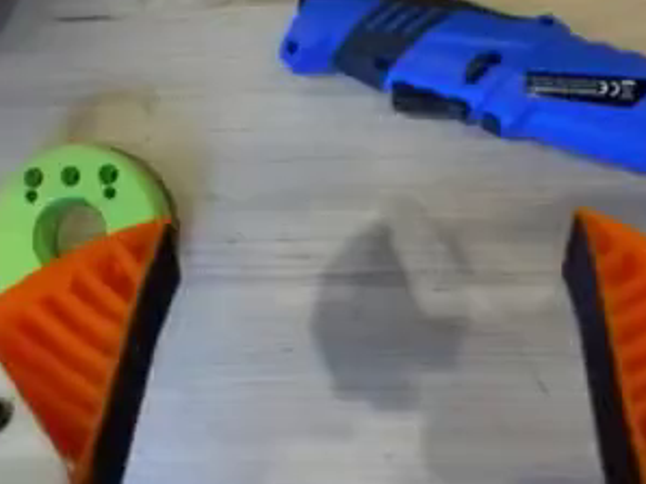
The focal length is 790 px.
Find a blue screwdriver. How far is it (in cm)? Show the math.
Position in the image: (471, 64)
Opposite edges: (540, 142), (568, 31)
Apparent span = sqrt((568 - 540)^2 + (142 - 31)^2) = 114 px
True span: about 4.8 cm
Depth = focal length * true span / apparent span = 790 * 4.8 / 114 = 33.3 cm
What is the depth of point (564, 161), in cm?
35.7
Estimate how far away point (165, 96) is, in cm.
39.1
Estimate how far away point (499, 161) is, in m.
0.361
